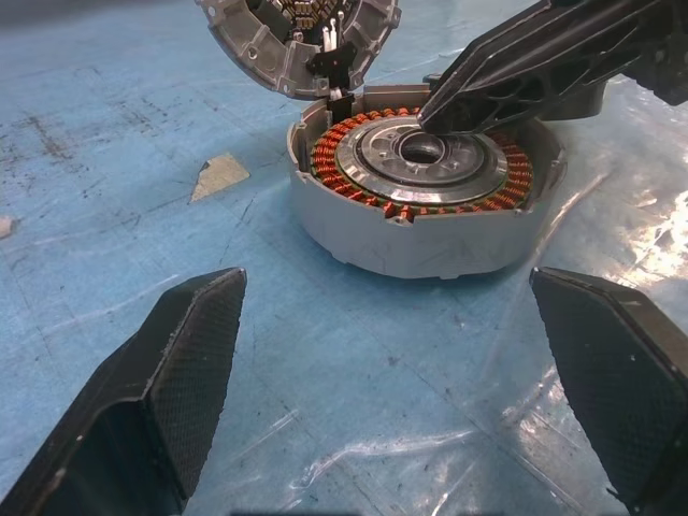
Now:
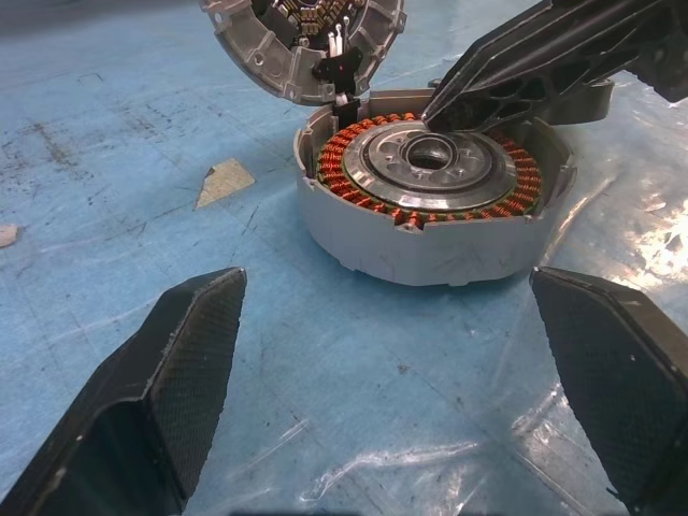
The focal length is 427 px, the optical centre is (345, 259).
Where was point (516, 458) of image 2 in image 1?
[503, 448]
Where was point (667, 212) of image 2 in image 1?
[658, 208]
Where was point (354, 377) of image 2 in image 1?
[344, 369]
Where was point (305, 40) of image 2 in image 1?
[300, 34]
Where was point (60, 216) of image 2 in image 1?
[55, 209]
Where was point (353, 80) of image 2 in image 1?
[347, 74]
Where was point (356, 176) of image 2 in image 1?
[349, 171]
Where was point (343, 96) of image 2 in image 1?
[337, 90]
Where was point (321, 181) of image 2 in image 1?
[314, 174]
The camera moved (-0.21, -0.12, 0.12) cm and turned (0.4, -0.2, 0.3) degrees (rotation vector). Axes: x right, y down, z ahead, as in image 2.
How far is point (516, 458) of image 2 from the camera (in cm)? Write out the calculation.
Same point in image 1: (503, 448)
Lens distortion: small
Corrected for the turn = (503, 448) rotated by (-0.4, 0.2, -0.3) degrees = (506, 451)
Shift in x = 506 − 516 = -10 px
Pixels from centre = 506 − 345 = 161 px
Depth = (focal length × move right − pixels from centre × move ahead) ÷ shift = (427 × (-0.21) − 161 × 0.12) ÷ (-10) = (-89.67 − 19.32) ÷ (-10) = -108.99 ÷ (-10) = 10.9 cm
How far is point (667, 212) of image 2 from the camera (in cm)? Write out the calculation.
Same point in image 1: (658, 208)
Lens distortion: small
Corrected for the turn = (658, 208) rotated by (-0.4, 0.2, -0.3) degrees = (660, 209)
Shift in x = 660 − 667 = -7 px, too small to triangulate
Estimated depth ≈ 17.0 cm
